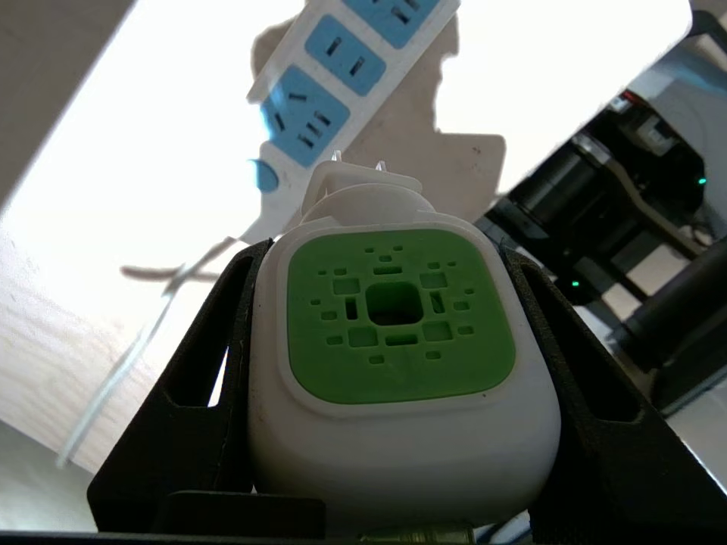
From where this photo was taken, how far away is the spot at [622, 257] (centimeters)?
Somewhere near 87.4 centimeters.
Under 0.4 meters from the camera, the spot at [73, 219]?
Yes
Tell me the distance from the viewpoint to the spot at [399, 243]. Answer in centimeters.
9.2 centimeters or so.
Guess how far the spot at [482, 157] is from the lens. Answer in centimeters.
I'd estimate 27.7 centimeters.
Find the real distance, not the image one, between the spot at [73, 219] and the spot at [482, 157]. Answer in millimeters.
Approximately 239 millimeters.
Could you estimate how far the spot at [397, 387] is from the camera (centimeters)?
It's roughly 7.3 centimeters from the lens.
